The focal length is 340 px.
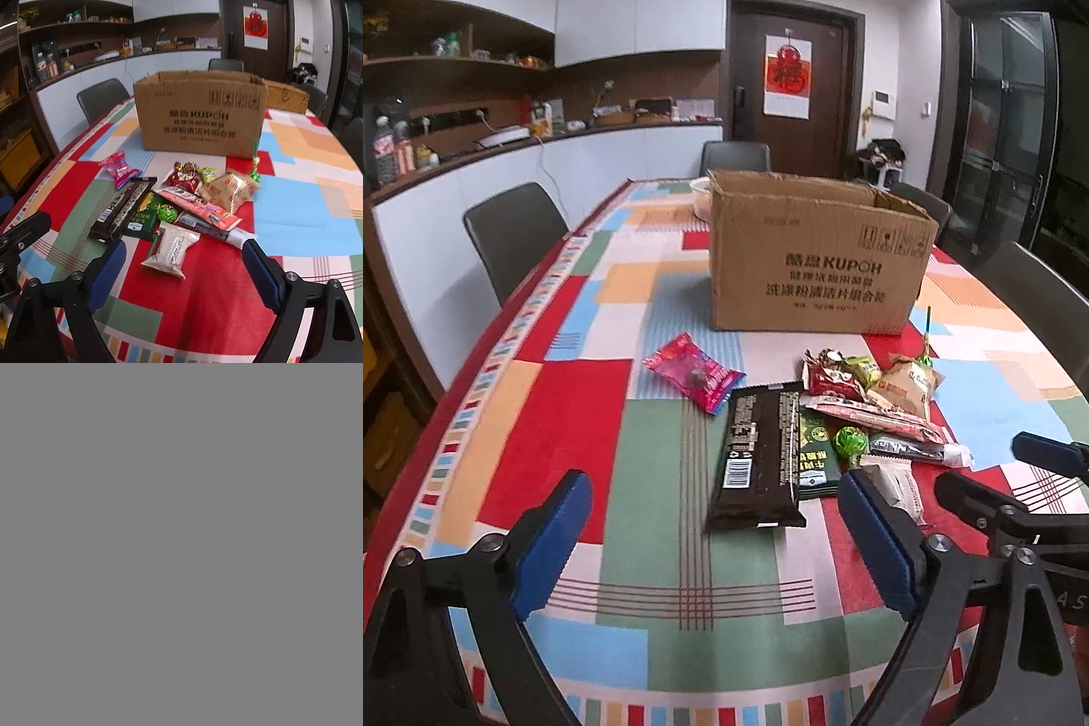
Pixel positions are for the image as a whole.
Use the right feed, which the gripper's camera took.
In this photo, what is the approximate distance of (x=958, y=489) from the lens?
12.0 centimetres

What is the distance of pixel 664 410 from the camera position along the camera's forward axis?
281 millimetres

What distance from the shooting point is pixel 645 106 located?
1719mm

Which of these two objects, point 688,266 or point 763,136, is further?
point 763,136

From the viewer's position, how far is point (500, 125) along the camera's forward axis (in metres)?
1.330

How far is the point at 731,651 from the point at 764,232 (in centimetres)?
31.8

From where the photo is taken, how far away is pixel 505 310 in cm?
40.1

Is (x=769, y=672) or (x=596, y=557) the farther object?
(x=596, y=557)

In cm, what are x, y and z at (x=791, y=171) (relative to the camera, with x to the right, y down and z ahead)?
(50.6, -145.9, 229.7)

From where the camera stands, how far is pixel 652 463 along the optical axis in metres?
0.240

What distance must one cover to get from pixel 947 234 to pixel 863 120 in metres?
1.023

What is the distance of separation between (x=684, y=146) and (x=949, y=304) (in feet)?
6.067

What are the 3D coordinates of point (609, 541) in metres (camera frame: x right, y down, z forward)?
(-0.074, 0.114, 0.190)

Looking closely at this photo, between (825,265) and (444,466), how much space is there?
0.397 meters

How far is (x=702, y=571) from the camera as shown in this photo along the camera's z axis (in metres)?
0.180

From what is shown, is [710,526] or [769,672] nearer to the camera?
[769,672]

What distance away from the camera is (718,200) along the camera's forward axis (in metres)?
0.278

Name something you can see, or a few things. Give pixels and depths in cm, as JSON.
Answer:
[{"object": "long black bar packet", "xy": [760, 453], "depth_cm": 22.7}, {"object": "pink candy packet", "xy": [694, 378], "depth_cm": 28.7}, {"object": "open cardboard box", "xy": [817, 258], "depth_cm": 31.2}]
